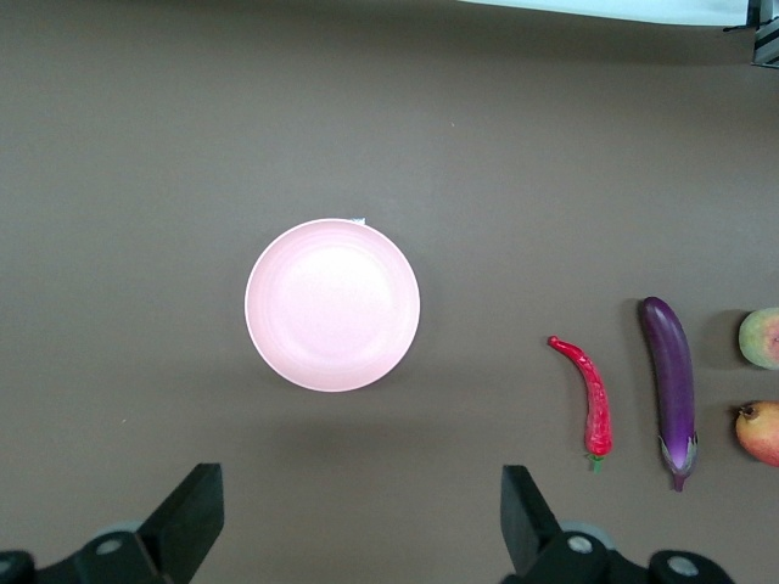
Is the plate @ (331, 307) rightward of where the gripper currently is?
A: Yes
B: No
B: No
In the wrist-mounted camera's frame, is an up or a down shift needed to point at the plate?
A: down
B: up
B: up
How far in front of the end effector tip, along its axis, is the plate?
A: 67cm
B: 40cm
B: 40cm
